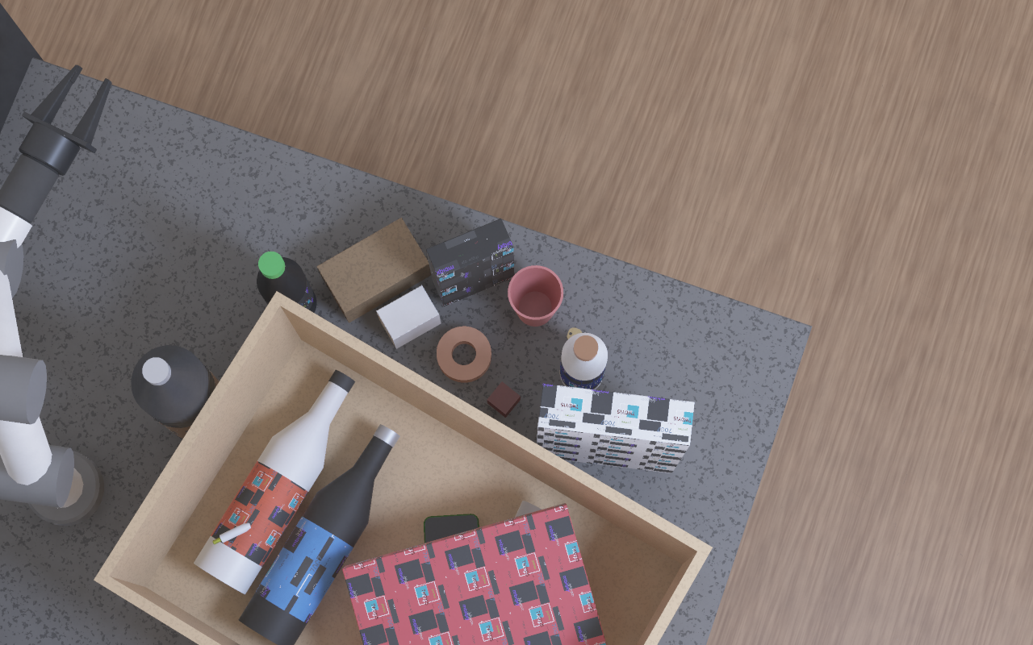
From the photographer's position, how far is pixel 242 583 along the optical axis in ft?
7.69

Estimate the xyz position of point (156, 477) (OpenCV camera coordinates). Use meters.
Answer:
(-0.466, 0.201, 2.432)

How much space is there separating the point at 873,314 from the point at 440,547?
3.940ft

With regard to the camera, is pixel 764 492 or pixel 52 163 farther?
pixel 764 492

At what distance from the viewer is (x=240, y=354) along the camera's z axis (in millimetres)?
2240

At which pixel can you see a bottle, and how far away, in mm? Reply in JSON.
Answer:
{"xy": [583, 361], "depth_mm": 2301}

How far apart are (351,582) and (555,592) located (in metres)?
0.25

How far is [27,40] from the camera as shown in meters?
2.51

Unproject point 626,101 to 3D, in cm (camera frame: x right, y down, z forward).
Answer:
(19.3, -38.6, 329.2)

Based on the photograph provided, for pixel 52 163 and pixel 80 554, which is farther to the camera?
pixel 80 554

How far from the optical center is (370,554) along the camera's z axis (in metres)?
2.41

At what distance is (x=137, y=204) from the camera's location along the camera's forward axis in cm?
250.5

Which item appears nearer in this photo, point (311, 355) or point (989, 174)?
point (311, 355)

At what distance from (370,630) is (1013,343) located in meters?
1.42

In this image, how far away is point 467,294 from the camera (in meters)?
2.46

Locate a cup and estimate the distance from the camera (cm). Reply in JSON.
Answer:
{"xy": [535, 294], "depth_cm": 247.4}

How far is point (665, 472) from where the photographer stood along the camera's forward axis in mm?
2424

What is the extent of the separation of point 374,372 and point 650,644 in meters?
0.49

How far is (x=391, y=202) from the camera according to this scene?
8.214 feet
